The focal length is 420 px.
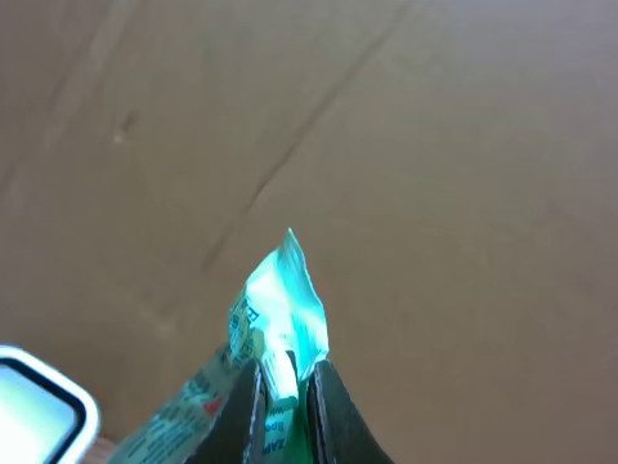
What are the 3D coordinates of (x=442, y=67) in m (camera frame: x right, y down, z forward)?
(0.087, -0.107, 0.276)

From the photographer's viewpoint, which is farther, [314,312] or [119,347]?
[119,347]

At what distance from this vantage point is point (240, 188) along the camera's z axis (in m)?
0.292

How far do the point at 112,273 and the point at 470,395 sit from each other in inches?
12.15

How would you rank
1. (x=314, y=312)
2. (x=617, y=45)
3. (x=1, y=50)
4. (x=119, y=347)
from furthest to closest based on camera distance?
(x=119, y=347) > (x=617, y=45) > (x=1, y=50) > (x=314, y=312)

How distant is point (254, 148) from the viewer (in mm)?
284

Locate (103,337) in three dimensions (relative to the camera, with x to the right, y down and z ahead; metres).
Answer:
(-0.164, 0.084, 0.323)

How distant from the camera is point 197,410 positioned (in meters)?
0.113

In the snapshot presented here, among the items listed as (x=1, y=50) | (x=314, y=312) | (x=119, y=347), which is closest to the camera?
(x=314, y=312)

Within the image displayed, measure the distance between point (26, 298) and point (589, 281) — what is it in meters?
0.431

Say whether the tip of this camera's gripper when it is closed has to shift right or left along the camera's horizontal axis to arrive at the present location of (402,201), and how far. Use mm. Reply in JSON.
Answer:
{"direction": "right", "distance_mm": 72}

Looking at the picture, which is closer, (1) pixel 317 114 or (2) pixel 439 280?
(1) pixel 317 114

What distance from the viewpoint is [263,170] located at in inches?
11.40

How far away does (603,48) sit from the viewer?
0.914 ft

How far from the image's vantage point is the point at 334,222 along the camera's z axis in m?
0.305

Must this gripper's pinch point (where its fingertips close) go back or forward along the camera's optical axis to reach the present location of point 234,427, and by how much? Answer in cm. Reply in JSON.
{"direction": "back", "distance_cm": 3.1}

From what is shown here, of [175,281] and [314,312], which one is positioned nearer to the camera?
[314,312]

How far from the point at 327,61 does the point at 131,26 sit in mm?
125

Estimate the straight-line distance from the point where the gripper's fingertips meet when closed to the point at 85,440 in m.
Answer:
0.214

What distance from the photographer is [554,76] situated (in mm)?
282

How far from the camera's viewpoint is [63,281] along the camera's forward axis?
305mm

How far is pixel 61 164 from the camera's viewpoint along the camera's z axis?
277 mm

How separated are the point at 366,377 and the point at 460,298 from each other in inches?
3.95

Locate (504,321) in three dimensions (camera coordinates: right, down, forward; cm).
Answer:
(15.4, 7.1, 33.8)

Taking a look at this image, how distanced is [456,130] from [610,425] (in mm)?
297

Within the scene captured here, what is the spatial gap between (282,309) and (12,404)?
0.230 m

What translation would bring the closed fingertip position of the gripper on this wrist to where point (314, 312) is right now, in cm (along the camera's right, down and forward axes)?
(0.6, -1.6, 0.4)
